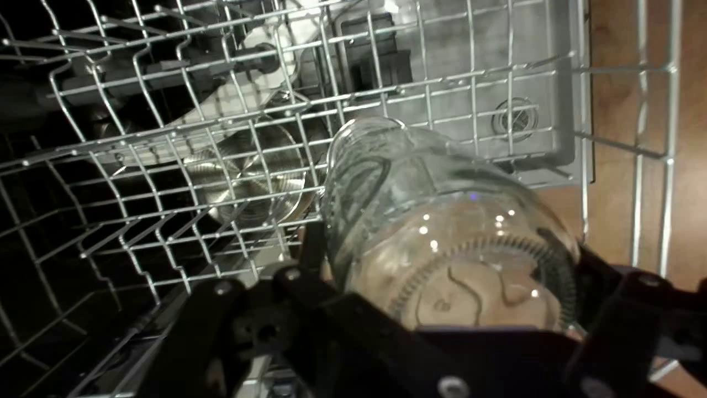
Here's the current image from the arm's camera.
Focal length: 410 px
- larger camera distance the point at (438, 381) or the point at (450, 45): point at (450, 45)
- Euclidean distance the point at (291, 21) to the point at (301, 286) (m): 0.339
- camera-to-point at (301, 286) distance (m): 0.113
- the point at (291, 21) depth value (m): 0.388
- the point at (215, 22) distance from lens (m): 0.382
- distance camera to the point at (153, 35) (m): 0.396
